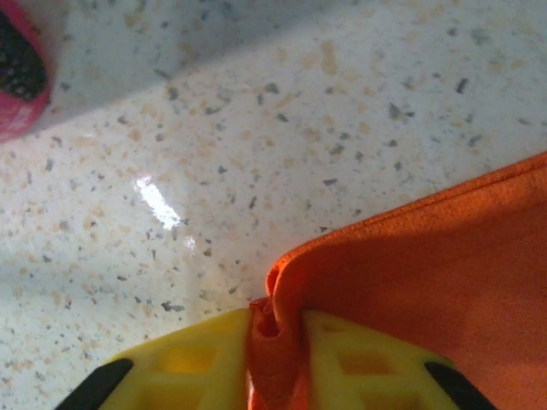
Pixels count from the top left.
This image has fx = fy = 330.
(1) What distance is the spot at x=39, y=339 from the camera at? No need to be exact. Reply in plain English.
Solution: The spot at x=39, y=339 has a depth from the camera of 101 mm.
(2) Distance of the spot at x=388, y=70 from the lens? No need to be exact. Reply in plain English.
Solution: The spot at x=388, y=70 lies at roughly 76 mm from the camera.
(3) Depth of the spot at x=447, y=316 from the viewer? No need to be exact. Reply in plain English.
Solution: As far as I can tell, the spot at x=447, y=316 is 85 mm from the camera.
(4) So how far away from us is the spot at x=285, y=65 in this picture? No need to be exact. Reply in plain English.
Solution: The picture puts the spot at x=285, y=65 at a depth of 78 mm.
